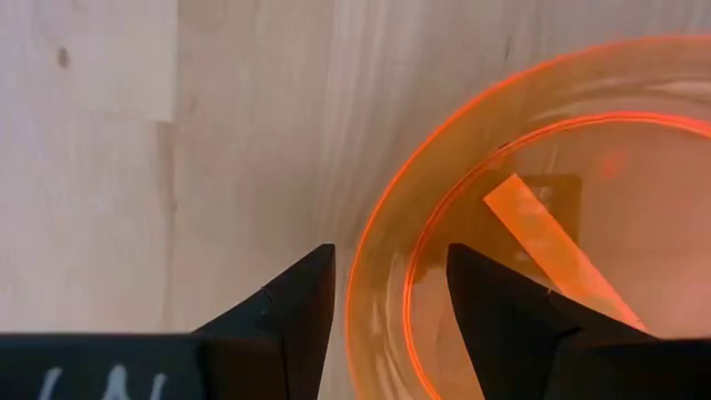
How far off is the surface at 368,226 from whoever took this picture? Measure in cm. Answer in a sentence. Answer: From the lens, the surface at 368,226 is about 11 centimeters away.
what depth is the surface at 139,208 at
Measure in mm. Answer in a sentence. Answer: The distance from the camera to the surface at 139,208 is 120 millimeters.
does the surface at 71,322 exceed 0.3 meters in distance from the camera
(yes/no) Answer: no
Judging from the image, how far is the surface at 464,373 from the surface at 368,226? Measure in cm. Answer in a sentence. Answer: The real-world distance between the surface at 464,373 and the surface at 368,226 is approximately 6 centimeters.
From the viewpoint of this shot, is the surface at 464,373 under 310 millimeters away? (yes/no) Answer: yes
